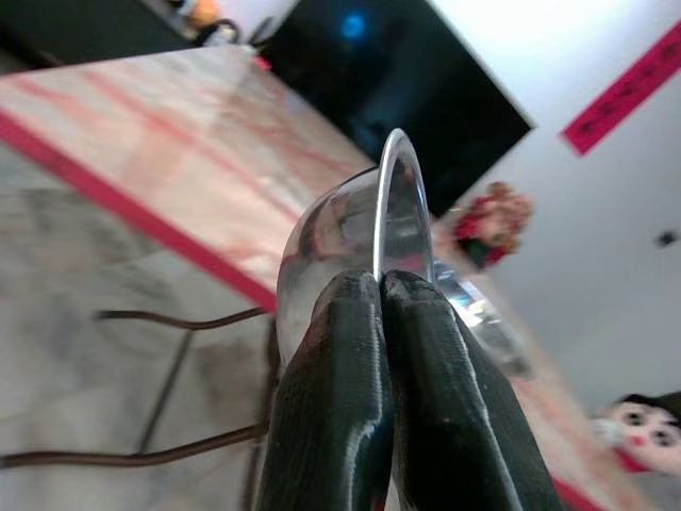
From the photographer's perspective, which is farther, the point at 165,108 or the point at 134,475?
the point at 134,475

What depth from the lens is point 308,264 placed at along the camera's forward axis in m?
0.134

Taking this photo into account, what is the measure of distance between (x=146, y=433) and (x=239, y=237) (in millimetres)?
779

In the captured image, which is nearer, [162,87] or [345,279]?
[345,279]

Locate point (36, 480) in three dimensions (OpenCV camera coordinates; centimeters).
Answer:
(-56.8, 39.4, 78.2)

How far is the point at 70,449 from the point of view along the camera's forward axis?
2.764ft

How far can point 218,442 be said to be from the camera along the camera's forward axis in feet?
2.421

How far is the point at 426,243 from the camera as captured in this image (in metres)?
0.215

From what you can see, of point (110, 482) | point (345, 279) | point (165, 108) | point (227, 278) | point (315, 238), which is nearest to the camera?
point (345, 279)

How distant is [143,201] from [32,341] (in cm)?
89.4

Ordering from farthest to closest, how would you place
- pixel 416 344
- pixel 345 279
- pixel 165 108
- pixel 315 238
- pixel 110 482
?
pixel 110 482 > pixel 165 108 > pixel 315 238 > pixel 345 279 > pixel 416 344

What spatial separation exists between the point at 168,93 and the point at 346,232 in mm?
408

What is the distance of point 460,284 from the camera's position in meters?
0.510

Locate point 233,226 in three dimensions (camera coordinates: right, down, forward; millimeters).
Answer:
(-88, -27, 329)

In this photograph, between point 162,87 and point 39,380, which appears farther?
point 39,380

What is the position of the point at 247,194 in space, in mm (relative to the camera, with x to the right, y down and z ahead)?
(-93, -62, 395)

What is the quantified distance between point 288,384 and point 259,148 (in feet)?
1.610

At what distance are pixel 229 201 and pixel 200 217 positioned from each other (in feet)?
0.187

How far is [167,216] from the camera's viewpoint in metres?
0.276

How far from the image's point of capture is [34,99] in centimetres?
26.7

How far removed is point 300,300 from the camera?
0.449 ft

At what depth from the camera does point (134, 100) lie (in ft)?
1.225

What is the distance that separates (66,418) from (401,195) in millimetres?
967
